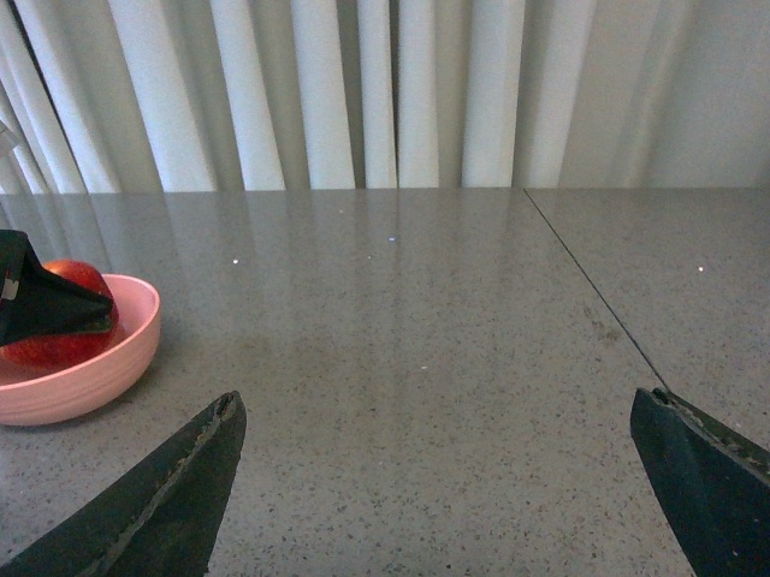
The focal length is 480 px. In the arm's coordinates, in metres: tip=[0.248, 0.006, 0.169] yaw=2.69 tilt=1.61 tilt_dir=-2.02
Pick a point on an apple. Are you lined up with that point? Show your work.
Apple: pixel (41, 351)
Spot straight below the gripper: below the picture
Error right in the picture: about -0.235 m
Error up in the picture: about 0.176 m
Picture right, in the arm's axes = (cos(yaw), sin(yaw)) = (cos(2.69), sin(2.69)) = (-0.900, 0.436)
Picture up, in the arm's axes = (-sin(yaw), cos(yaw)) = (-0.436, -0.900)
Move = error right * picture right + error up * picture up = -0.235 * (-0.900, 0.436) + 0.176 * (-0.436, -0.900) = (0.135, -0.261) m
Goal = tip + move = (0.248, 0.006) + (0.135, -0.261) = (0.383, -0.255) m
Length of the move = sqrt(0.135^2 + (-0.261)^2) = 0.294 m
Lined up (within 0.02 m)? 0.294 >= 0.02, so no
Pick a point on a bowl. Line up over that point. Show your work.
Bowl: pixel (36, 397)
Spot straight below the gripper: below the picture
Error right in the picture: about -0.211 m
Error up in the picture: about 0.133 m
Picture right, in the arm's axes = (cos(yaw), sin(yaw)) = (cos(2.69), sin(2.69)) = (-0.900, 0.436)
Picture up, in the arm's axes = (-sin(yaw), cos(yaw)) = (-0.436, -0.900)
Move = error right * picture right + error up * picture up = -0.211 * (-0.900, 0.436) + 0.133 * (-0.436, -0.900) = (0.132, -0.212) m
Goal = tip + move = (0.248, 0.006) + (0.132, -0.212) = (0.380, -0.206) m
Length of the move = sqrt(0.132^2 + (-0.212)^2) = 0.250 m
Lined up before moving (within 0.02 m)? 0.250 >= 0.02, so no
